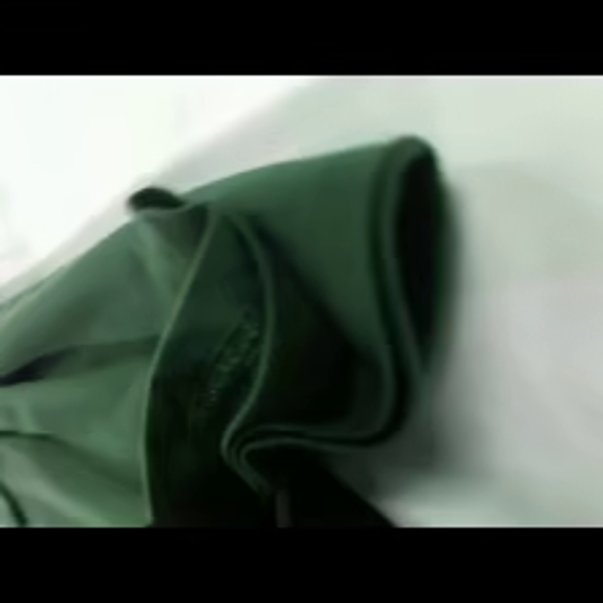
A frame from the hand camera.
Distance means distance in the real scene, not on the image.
> How much distance lies between the spot at (434, 141) and the spot at (335, 308), point to point? Round it.
2 inches
> How much distance lies between the spot at (483, 418) and the spot at (372, 141), point to point? Round it.
3 inches
> How much distance lies between the spot at (590, 208) and the spot at (413, 249), point to point? Round it.
2 inches
> Of the spot at (434, 141) and the spot at (335, 308), which sits deeper in the scene?
the spot at (335, 308)
> Guess how far the spot at (483, 418) is from the lens. Round it.
6 inches
> Given the spot at (413, 249) and the spot at (590, 208), return the one farther from the camera.
the spot at (413, 249)
